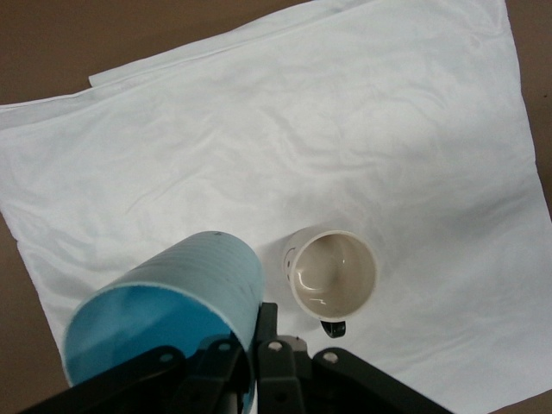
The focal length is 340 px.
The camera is 41 centimetres above the table.
